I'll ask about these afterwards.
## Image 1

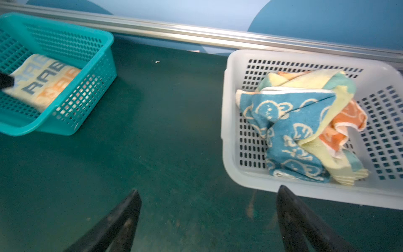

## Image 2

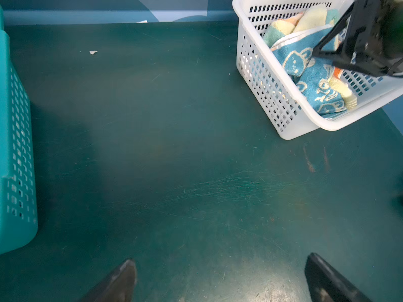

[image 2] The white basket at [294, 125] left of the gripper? no
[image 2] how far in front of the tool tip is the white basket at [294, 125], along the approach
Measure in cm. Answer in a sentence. Looking down the gripper's axis, the fingertips are behind the white basket at [294, 125] by 20.6 cm.
